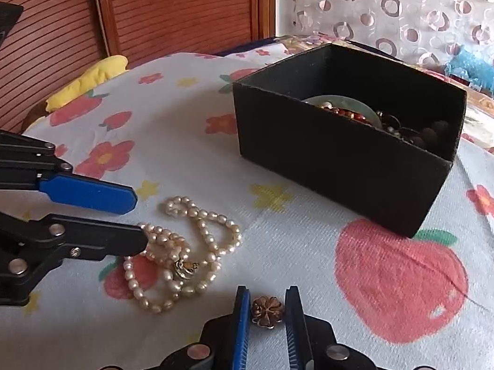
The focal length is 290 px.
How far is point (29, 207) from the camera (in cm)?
17.3
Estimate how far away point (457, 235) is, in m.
0.152
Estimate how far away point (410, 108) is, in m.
0.205
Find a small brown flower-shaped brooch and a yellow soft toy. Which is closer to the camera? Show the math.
Small brown flower-shaped brooch: at (268, 312), depth ~ 12.4 cm
Yellow soft toy: at (91, 79), depth ~ 46.2 cm
Compare the depths: 12.4 < 46.2
Closer to the camera: small brown flower-shaped brooch
